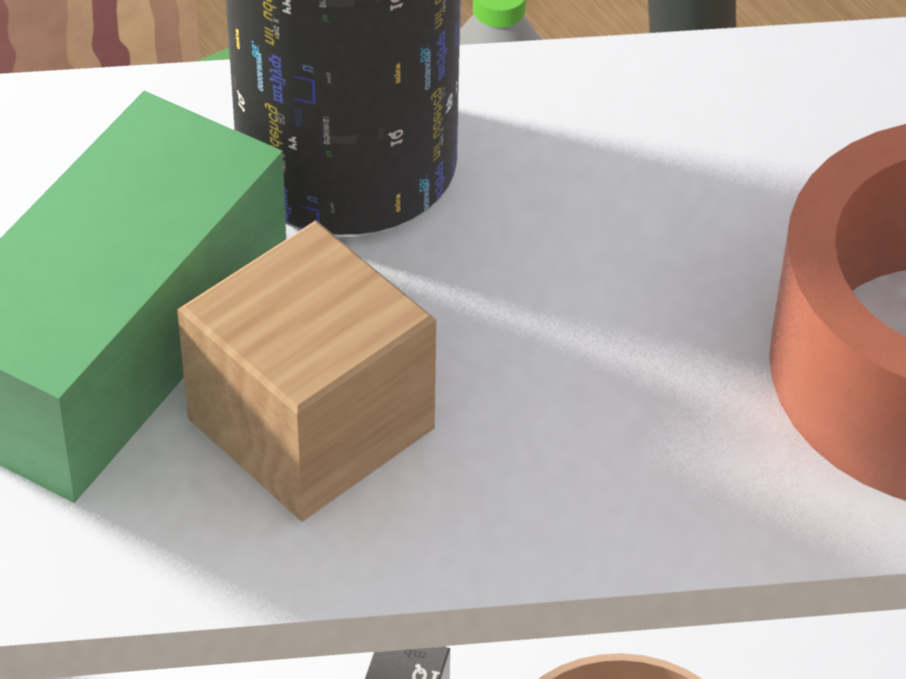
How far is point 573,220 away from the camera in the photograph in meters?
0.798

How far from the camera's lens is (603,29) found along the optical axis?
300.8 centimetres

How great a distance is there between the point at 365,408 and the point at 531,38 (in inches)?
33.94

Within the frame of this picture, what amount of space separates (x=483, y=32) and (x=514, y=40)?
18 millimetres

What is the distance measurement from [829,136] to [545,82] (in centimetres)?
8.9

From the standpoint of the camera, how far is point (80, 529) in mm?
721

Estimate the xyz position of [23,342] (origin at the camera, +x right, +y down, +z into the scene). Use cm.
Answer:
(-11.2, 0.1, 70.5)

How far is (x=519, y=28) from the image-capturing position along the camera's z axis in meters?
1.538

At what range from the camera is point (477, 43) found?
1.540 m

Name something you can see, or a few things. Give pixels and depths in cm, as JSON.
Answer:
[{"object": "cube", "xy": [309, 369], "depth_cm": 69.5}]

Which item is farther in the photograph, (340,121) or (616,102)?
(616,102)

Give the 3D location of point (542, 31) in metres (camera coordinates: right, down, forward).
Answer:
(0.100, -0.343, 3.005)

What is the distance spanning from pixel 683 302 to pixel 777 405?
0.045m

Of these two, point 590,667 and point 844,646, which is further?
point 844,646

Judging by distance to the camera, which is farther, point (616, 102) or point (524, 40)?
point (524, 40)

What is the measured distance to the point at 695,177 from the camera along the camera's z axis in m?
0.810

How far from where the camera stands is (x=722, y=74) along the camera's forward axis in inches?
33.07

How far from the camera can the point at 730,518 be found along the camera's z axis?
0.726 meters
